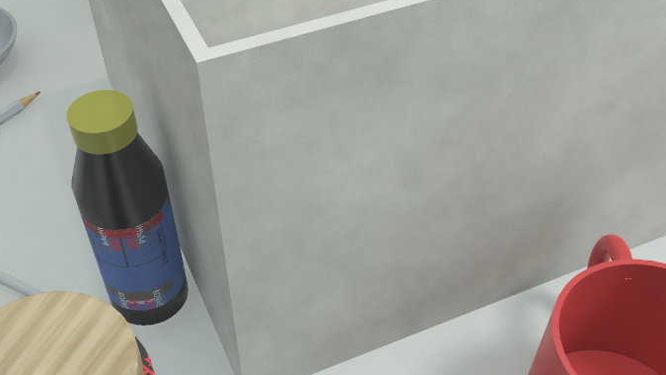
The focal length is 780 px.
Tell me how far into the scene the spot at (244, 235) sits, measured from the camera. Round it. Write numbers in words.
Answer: Thirty-one centimetres.
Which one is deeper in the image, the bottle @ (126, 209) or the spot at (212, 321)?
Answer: The spot at (212, 321).
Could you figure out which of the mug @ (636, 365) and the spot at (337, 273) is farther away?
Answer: The mug @ (636, 365).
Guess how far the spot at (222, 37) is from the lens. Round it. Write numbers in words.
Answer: Sixty-one centimetres.
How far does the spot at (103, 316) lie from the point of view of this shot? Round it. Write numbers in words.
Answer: Twenty-seven centimetres.
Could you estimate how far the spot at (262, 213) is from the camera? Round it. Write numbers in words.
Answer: Thirty-one centimetres.
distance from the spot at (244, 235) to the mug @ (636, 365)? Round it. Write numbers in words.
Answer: Twenty-four centimetres.
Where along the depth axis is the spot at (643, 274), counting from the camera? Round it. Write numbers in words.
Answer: Thirty-eight centimetres.
